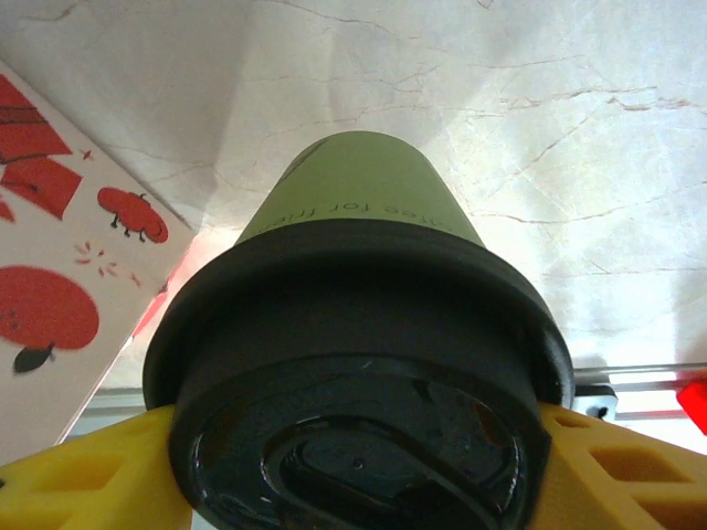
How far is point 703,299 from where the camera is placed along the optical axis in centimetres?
26.6

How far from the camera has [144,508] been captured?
0.070 m

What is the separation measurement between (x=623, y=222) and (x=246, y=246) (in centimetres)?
23.8

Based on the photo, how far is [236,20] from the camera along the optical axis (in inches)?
7.65

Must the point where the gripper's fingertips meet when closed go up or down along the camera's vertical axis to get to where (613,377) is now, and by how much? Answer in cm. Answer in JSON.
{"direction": "down", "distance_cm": 4.2}

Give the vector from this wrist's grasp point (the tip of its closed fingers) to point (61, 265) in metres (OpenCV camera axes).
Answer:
(-0.113, -0.035, 0.074)

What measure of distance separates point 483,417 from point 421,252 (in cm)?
2.9

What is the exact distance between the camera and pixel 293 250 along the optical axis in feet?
0.232

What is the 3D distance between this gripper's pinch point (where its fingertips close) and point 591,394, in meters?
0.278

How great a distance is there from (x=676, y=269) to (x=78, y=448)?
0.303 metres

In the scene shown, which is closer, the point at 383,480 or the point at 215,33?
the point at 383,480

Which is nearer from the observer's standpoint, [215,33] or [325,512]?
[325,512]

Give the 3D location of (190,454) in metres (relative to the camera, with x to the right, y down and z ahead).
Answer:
(-0.028, 0.033, 0.075)

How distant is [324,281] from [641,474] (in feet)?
0.200

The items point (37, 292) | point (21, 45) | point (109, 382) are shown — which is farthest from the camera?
point (109, 382)

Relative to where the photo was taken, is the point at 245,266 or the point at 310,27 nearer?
the point at 245,266

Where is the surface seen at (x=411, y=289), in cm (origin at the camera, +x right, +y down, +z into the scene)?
(1.1, 0.4, 7.3)

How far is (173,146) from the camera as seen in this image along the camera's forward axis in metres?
0.226

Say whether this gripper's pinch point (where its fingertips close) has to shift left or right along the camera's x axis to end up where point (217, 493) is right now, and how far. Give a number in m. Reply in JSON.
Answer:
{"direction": "left", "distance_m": 0.027}

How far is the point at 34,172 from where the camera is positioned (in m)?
0.182

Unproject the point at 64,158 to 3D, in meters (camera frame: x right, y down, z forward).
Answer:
(-0.132, -0.050, 0.200)

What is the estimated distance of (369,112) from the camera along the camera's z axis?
214 millimetres

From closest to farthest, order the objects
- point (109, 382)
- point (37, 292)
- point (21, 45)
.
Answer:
point (37, 292), point (21, 45), point (109, 382)

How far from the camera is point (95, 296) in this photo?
0.171 m

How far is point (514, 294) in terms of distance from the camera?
0.243ft

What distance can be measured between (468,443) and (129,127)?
22.2 centimetres

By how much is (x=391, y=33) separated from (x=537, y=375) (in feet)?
0.552
